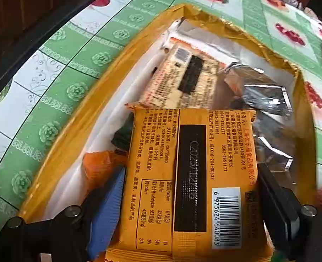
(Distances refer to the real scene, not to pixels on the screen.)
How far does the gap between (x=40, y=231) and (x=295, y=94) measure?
0.28 meters

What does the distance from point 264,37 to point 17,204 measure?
426 mm

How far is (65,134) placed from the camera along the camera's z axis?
123 millimetres

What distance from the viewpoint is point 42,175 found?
4.29 inches

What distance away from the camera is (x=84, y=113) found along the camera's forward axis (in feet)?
0.45

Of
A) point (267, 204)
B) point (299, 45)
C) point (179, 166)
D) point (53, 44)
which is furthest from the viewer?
point (299, 45)

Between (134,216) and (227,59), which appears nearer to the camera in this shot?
(134,216)

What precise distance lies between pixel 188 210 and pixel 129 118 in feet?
0.34

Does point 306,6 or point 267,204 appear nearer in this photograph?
point 267,204

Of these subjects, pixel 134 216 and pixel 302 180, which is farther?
pixel 302 180

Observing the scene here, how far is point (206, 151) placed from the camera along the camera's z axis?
11.6cm

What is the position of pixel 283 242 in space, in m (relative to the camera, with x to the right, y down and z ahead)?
(0.044, 0.044, 0.065)

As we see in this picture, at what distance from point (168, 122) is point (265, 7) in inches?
20.60

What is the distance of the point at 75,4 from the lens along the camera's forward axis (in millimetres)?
250

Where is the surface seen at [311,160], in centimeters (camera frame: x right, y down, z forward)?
(13.5, 3.0, 16.5)

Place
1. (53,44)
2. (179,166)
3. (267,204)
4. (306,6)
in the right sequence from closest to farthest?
(267,204)
(179,166)
(53,44)
(306,6)

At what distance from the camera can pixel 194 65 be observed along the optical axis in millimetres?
203

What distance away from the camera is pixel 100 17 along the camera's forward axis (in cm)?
25.5

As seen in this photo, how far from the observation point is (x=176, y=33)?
0.26 m

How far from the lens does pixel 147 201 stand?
0.10 metres

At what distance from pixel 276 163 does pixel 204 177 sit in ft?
0.32

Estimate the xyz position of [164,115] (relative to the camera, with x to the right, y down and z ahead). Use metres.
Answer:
(0.002, -0.009, 0.136)
